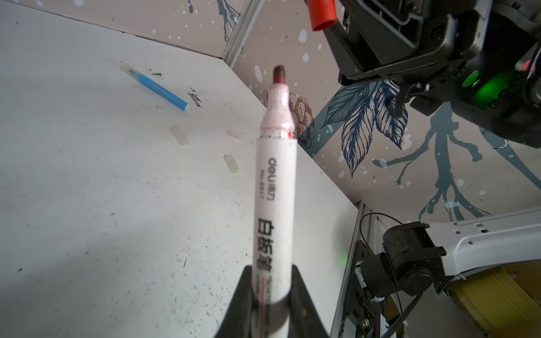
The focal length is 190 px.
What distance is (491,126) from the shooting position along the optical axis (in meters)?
0.19

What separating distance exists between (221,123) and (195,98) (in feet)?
0.28

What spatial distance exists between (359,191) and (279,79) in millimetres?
669

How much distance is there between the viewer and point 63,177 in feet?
0.69

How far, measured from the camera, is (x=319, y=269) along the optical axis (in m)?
0.35

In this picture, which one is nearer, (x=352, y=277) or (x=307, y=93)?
(x=352, y=277)

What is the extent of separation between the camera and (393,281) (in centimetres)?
32.8

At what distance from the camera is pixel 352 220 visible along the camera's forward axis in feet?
1.77

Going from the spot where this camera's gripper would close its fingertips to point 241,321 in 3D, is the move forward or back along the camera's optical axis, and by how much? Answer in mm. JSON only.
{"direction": "back", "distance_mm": 38}

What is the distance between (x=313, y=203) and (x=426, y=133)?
364mm

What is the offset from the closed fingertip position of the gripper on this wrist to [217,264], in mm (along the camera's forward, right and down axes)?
(153, -67, 70)

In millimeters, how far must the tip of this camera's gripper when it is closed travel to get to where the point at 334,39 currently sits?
153

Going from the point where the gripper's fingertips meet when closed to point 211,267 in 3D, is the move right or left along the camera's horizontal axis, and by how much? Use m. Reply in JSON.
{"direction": "left", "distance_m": 0.073}

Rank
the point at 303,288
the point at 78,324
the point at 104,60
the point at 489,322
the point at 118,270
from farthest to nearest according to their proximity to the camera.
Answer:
the point at 489,322
the point at 104,60
the point at 118,270
the point at 78,324
the point at 303,288

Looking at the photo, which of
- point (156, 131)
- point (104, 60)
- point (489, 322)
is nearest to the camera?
point (156, 131)

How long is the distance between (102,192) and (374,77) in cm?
30.8

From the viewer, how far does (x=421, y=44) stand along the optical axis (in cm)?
12.2

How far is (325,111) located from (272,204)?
0.64 meters

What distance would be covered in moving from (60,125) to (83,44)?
0.701 feet

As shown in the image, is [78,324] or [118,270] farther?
[118,270]

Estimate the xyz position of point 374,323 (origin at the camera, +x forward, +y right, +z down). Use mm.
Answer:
(322, 178, 252)

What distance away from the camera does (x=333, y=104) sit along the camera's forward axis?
62.7 cm

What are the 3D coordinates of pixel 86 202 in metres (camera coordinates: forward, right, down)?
(0.206, -0.199, 0.039)

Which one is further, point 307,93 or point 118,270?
point 307,93

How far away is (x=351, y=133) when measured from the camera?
619 millimetres

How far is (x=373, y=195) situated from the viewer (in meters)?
0.63

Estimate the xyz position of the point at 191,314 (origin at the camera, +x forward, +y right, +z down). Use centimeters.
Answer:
(20.0, -8.2, 14.7)
